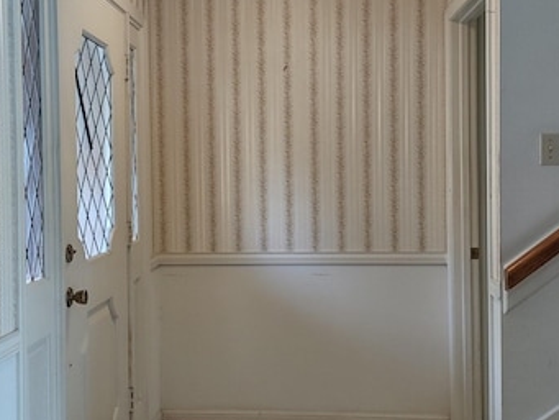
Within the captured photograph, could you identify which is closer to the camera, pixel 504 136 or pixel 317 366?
pixel 504 136

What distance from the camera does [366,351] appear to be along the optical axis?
372 centimetres

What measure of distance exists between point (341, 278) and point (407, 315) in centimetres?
37

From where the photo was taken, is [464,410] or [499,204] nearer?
[499,204]

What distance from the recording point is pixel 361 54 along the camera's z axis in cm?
362

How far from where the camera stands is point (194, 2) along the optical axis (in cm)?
366

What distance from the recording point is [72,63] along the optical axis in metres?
2.42

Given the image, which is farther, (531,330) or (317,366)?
(317,366)

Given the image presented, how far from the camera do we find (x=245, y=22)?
3645 mm

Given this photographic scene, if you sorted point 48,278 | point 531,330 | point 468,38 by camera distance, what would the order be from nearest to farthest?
point 48,278 → point 531,330 → point 468,38

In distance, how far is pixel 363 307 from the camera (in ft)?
12.2

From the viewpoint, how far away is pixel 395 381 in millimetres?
3723

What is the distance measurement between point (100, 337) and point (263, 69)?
1.60 m

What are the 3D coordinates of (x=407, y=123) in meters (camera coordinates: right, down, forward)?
(0.62, -0.42, 3.64)

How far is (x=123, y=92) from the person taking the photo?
3.09 m

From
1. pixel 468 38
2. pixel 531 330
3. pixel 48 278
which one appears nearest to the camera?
pixel 48 278

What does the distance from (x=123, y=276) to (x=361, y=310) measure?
1.26 meters

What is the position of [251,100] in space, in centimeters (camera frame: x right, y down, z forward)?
(-14, -55, 367)

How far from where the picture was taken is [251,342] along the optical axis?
3748mm

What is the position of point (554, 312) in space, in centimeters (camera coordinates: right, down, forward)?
(95, 35, 261)

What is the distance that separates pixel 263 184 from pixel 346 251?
0.54 m

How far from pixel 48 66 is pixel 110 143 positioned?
0.76 metres

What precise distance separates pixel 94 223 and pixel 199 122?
3.72ft
